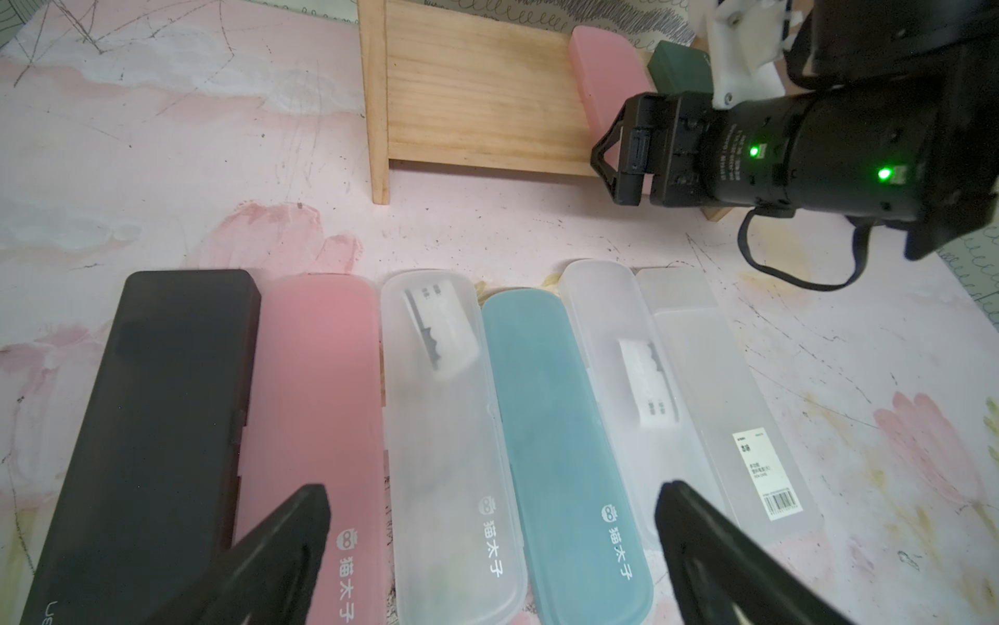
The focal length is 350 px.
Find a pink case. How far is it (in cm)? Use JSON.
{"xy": [314, 420], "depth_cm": 21.4}
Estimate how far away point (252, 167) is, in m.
0.309
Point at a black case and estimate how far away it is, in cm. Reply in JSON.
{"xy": [143, 519], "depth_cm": 17.5}
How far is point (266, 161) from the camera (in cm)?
31.5
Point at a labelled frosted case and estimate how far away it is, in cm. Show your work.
Position in the image: (456, 522)
Edges: (388, 452), (504, 444)
Size in pixels = sqrt((504 - 388)^2 + (452 - 444)^2) = 116 px
Real size: about 7.5 cm
Depth = focal length * real size / size in pixels = 350 * 7.5 / 116 = 22.6 cm
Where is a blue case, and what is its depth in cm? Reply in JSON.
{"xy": [591, 578], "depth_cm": 21.1}
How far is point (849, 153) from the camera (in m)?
0.152
